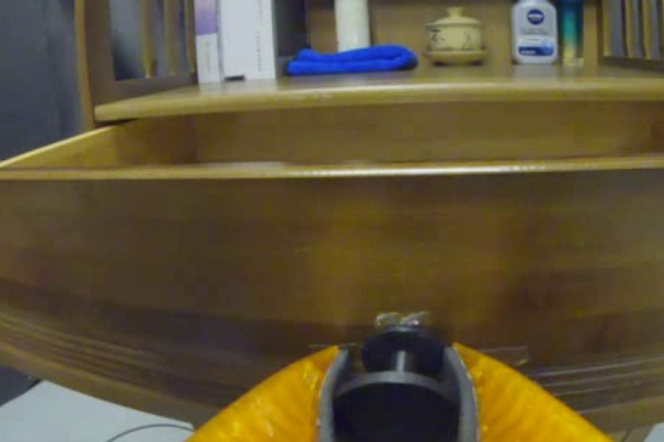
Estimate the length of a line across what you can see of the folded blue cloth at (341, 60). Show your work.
Real size ≈ 14.4 cm
Opposite edges: (286, 63), (416, 58)
Size in pixels = √((416 − 286)² + (63 − 58)²) = 130 px
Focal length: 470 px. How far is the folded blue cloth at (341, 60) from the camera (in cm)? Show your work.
Depth = focal length × real size ÷ size in pixels = 470 × 14.4 ÷ 130 = 52.1 cm
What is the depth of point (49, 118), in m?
0.962
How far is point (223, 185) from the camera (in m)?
0.144
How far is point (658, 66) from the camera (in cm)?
43.7
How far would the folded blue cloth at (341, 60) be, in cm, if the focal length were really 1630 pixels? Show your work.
Depth = focal length × real size ÷ size in pixels = 1630 × 14.4 ÷ 130 = 180.6 cm
